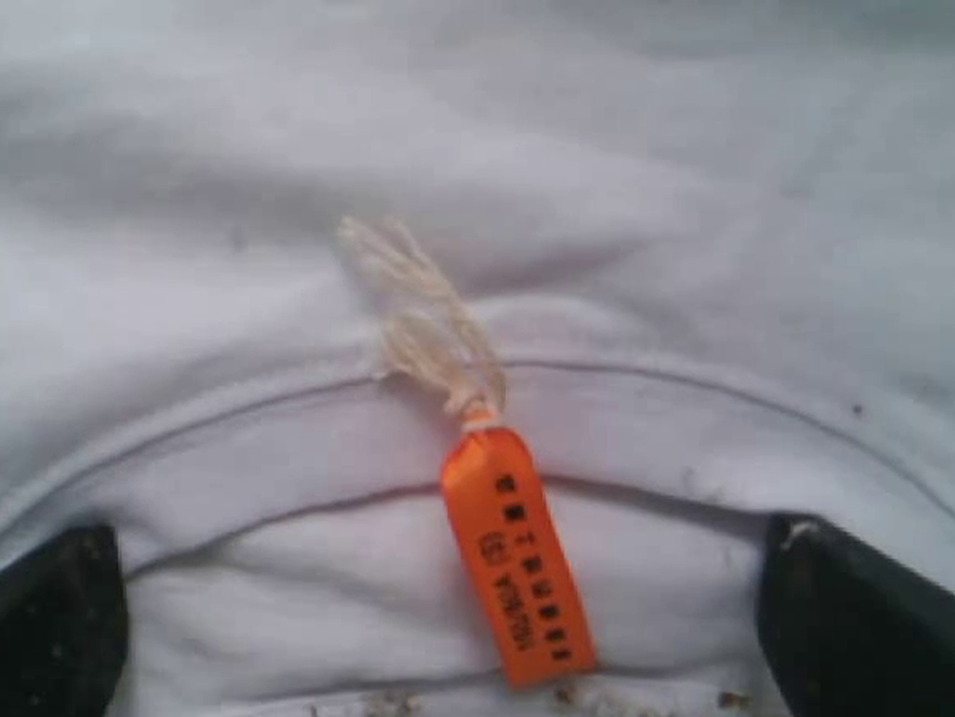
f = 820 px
If we want the ribbed collar at (235, 449) and the small orange tag at (519, 556) less likely to touch, which way should the ribbed collar at (235, 449) be nudged sideways in the picture, right or left?
left
An arm moving in from the image's left side grabs the first object it reaches horizontally. Which is it, the ribbed collar at (235, 449) or the small orange tag at (519, 556)?
the ribbed collar
